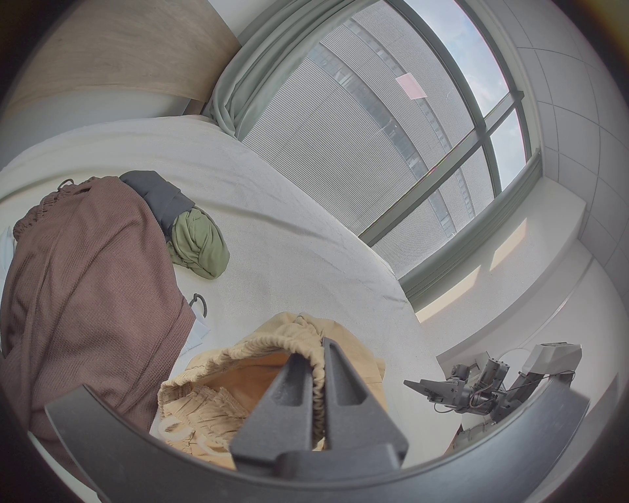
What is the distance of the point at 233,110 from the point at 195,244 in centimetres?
98.0

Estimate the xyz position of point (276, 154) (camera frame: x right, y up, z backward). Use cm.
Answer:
(-26.2, 67.4, -105.9)

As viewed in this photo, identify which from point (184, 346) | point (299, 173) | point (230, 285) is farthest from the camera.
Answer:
point (299, 173)

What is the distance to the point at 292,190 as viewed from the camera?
0.948 meters

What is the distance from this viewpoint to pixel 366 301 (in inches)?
25.08

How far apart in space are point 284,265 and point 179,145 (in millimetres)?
526

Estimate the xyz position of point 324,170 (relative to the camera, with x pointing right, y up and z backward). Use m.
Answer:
(0.073, 0.599, -1.183)

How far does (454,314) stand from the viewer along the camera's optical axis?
1496 millimetres

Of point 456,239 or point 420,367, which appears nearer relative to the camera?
point 420,367

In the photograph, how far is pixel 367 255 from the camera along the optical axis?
1192 millimetres

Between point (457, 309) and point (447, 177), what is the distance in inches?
55.36

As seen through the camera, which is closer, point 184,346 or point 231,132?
point 184,346

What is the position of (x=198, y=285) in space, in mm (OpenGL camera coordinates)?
(-182, -54, -234)

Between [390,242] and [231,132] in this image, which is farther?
[390,242]

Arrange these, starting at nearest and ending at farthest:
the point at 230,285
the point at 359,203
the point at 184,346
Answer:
1. the point at 184,346
2. the point at 230,285
3. the point at 359,203

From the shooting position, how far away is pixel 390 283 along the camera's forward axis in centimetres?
115.0

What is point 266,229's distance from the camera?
476 mm

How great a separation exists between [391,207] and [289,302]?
55.53 inches

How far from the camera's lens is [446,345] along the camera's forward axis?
1.398 m

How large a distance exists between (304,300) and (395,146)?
134.6 cm

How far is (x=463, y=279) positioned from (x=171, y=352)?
2.395 m

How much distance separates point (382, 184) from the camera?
1.297m

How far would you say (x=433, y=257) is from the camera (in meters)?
1.603
